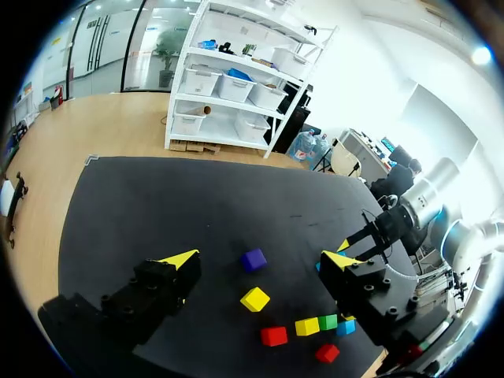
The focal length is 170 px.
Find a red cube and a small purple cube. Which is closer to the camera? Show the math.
Red cube: pixel (276, 334), depth ≈ 18.0 cm
Small purple cube: pixel (253, 260), depth ≈ 25.8 cm
Depths: 18.0 < 25.8
Closer: red cube
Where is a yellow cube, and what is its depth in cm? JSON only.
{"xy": [256, 298], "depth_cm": 21.4}
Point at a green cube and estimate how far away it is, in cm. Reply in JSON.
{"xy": [327, 322], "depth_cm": 21.4}
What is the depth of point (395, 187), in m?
1.458
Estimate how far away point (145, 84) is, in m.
2.060
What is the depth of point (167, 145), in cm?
139.7
